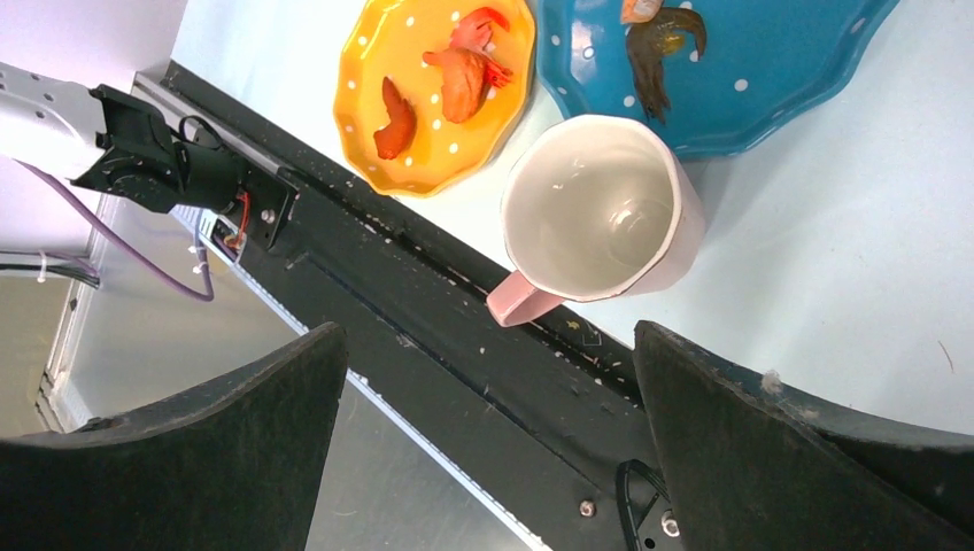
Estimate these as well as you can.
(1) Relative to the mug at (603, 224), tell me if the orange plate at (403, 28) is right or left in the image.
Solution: left
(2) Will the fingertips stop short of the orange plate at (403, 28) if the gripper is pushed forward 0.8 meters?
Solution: no
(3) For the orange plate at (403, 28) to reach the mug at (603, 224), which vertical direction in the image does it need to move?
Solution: down
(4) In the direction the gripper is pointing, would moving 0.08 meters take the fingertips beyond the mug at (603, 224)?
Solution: no
